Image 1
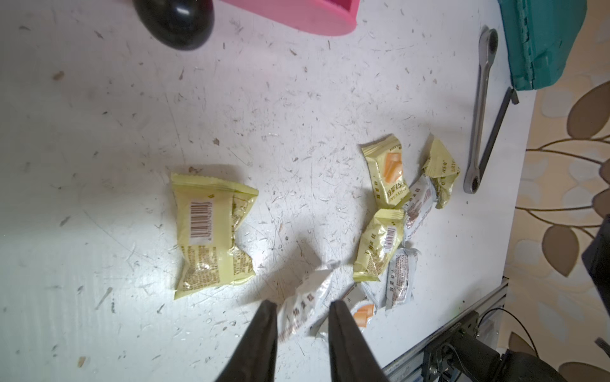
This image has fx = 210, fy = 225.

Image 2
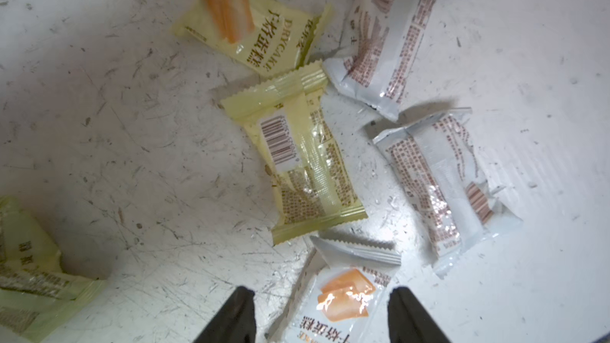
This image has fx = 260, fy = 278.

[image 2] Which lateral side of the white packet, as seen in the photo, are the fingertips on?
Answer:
left
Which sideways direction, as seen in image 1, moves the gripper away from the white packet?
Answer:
left
